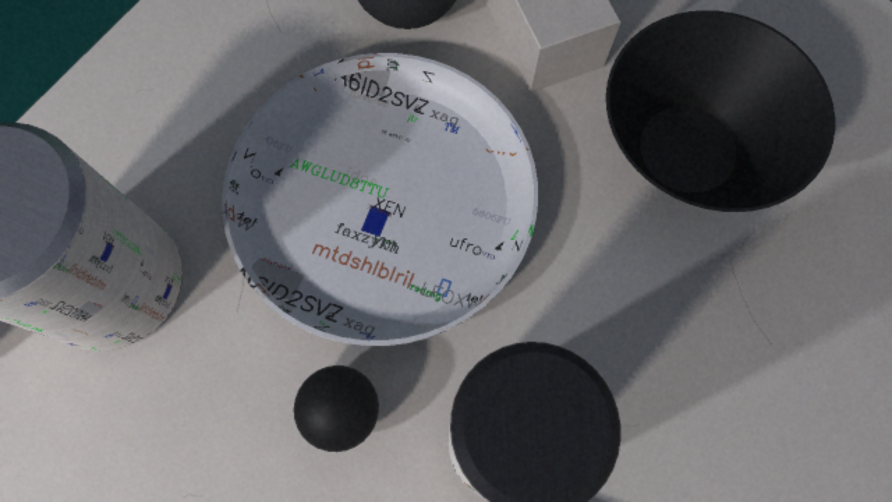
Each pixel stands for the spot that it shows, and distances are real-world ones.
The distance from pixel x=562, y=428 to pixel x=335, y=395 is 5.1 inches.
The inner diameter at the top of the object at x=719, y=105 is 4.3 inches.
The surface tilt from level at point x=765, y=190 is 59 degrees.
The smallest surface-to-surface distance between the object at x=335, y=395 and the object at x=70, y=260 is 3.3 inches.
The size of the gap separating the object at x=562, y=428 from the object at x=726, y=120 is 4.2 inches.
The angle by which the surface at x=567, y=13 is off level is 0 degrees.
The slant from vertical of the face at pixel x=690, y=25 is 31 degrees.
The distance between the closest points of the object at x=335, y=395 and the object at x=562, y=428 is 1.3 inches.
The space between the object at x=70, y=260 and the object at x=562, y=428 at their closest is 6.1 inches.
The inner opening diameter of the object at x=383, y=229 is 6.3 inches.
